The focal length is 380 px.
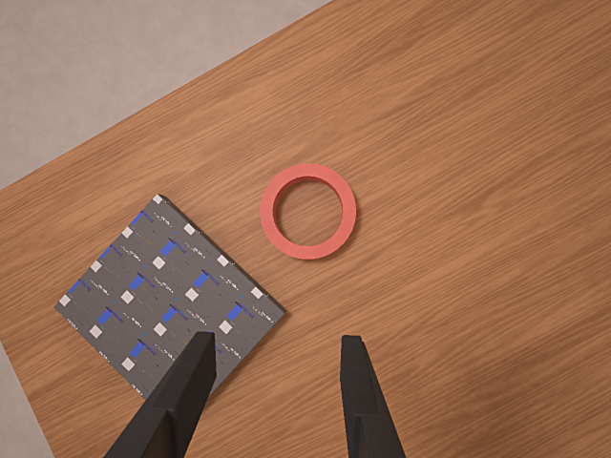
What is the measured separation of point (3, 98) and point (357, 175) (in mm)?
1259

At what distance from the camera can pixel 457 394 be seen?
41.2 centimetres

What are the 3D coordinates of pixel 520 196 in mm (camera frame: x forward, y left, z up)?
(421, -237, 36)

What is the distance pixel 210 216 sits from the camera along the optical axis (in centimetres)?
44.1

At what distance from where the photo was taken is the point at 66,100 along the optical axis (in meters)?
1.145

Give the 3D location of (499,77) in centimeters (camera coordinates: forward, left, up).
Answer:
(43.1, -21.9, 17.1)

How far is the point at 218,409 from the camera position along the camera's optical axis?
16.78 inches

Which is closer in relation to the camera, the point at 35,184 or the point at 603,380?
the point at 603,380

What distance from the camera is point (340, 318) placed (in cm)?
42.5

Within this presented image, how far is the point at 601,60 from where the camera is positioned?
0.426 m

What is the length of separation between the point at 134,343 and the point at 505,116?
18.90 inches

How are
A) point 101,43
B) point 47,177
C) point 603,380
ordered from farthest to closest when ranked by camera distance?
point 101,43
point 47,177
point 603,380

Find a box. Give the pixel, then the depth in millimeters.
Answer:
[167,299], 414 millimeters

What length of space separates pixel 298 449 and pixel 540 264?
1.092 feet

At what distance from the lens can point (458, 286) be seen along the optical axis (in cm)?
41.9

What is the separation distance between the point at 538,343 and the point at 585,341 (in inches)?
1.91

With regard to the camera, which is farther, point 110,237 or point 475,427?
point 110,237

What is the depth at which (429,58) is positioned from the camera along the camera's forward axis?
43.7 centimetres
